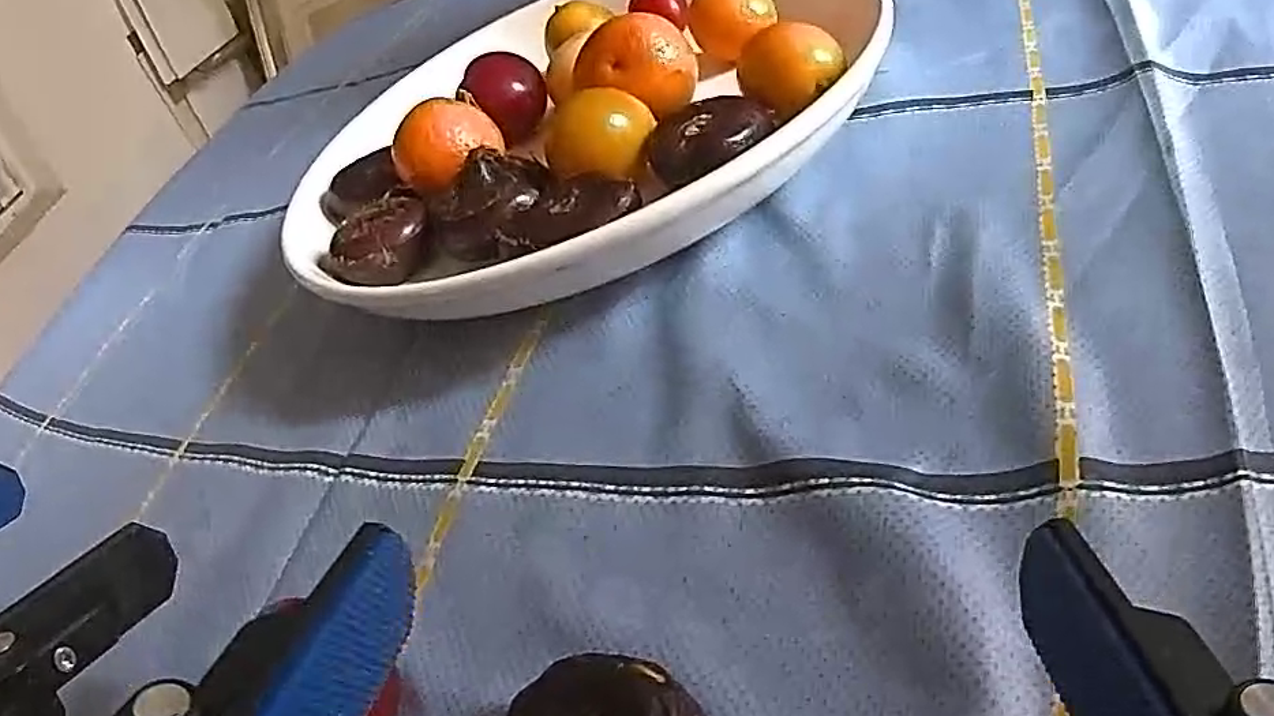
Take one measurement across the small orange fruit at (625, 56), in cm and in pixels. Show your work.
Physical size ≈ 4.5 cm
Endpoints: (584, 42), (697, 81)
Size in the image = √((697 − 584)² + (81 − 42)²) = 120 px
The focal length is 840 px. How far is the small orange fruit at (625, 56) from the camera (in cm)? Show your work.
Depth = focal length × physical size / size in the image = 840 × 4.5 / 120 = 31.5 cm
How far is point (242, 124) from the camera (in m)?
0.594
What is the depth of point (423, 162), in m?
0.297
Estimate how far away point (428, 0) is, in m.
0.672
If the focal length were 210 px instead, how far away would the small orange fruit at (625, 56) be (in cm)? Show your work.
Depth = focal length × physical size / size in the image = 210 × 4.5 / 120 = 7.9 cm
